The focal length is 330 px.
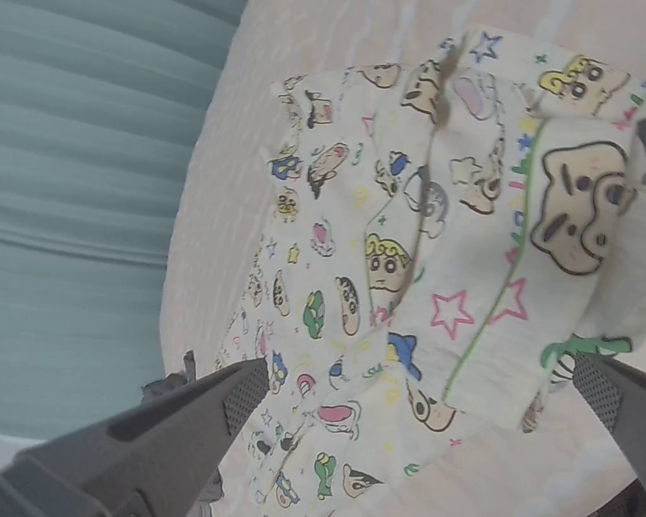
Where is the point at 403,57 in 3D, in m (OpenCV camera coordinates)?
(0.066, -0.181, 0.253)

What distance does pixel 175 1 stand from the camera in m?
1.169

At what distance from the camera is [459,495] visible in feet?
0.587

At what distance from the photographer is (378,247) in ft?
0.774

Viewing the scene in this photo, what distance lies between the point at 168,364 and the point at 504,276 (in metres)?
1.493

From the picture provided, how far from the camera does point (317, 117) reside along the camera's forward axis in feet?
1.095

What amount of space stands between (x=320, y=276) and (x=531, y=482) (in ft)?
0.815

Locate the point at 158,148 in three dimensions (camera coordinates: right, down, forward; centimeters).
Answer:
(-81.6, -49.1, 149.3)

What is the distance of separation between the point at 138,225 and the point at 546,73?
186.1 centimetres

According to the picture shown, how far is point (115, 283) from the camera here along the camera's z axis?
1717 millimetres

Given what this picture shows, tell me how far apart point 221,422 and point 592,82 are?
209 millimetres

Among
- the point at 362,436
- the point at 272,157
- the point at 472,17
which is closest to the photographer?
the point at 472,17

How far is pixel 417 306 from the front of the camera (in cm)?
17.2

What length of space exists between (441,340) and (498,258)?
0.166 ft

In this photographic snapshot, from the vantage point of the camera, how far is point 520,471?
14.5cm

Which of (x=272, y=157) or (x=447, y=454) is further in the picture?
(x=272, y=157)

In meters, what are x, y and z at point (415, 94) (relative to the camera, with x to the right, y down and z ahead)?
(0.061, -0.114, 0.201)

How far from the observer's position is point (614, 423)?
0.056 metres

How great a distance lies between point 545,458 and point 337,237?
0.225m

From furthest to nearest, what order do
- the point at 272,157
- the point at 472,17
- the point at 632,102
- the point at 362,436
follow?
1. the point at 272,157
2. the point at 362,436
3. the point at 472,17
4. the point at 632,102

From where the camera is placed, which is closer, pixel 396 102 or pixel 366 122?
pixel 396 102

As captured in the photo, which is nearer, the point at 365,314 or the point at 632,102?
the point at 632,102

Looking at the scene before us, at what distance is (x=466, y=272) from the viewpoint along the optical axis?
151 mm
